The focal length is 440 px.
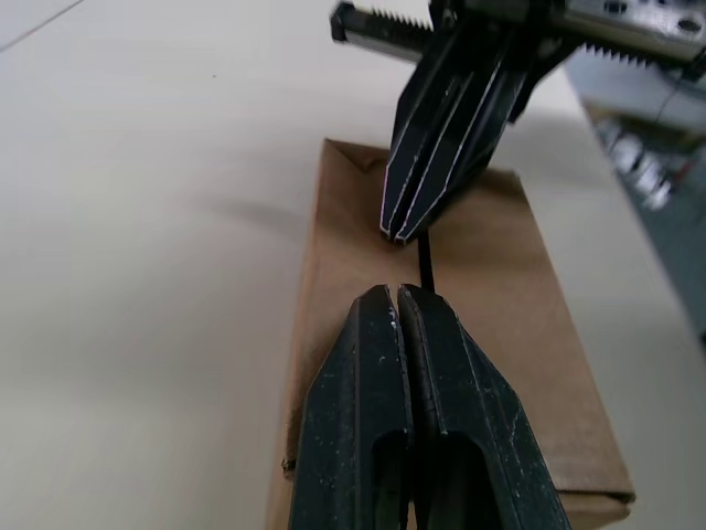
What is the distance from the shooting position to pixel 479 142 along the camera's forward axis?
11.7 cm

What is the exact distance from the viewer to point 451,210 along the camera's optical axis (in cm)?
12.2

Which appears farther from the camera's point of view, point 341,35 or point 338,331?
point 341,35

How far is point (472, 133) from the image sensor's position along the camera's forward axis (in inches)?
4.55

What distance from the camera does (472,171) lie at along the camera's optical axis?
0.391 ft

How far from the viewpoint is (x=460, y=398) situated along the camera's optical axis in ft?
0.20

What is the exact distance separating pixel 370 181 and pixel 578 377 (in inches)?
2.87

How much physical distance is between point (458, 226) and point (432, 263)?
1.5 cm

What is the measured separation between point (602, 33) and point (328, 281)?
0.10 m

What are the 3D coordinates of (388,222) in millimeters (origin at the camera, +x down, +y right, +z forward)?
(-11, 9, 114)

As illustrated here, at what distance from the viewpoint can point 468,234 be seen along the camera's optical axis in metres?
0.12

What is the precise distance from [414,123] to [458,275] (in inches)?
1.73

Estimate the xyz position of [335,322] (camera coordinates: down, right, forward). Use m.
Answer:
(0.013, -0.004, 0.094)

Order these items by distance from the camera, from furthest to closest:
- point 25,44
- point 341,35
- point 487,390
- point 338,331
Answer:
point 25,44
point 341,35
point 338,331
point 487,390

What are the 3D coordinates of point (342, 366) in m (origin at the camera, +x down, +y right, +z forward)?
(0.016, -0.002, 0.069)

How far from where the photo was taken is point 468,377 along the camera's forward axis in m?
0.07

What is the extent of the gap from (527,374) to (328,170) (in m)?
0.07

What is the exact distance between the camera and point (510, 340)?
10.2 centimetres

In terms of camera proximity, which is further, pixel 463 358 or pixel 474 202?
pixel 474 202

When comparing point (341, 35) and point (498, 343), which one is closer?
point (498, 343)

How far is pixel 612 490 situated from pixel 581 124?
0.31 m

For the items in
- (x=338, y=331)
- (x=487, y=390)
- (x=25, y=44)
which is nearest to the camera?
(x=487, y=390)

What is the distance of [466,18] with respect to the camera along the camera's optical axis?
0.420ft
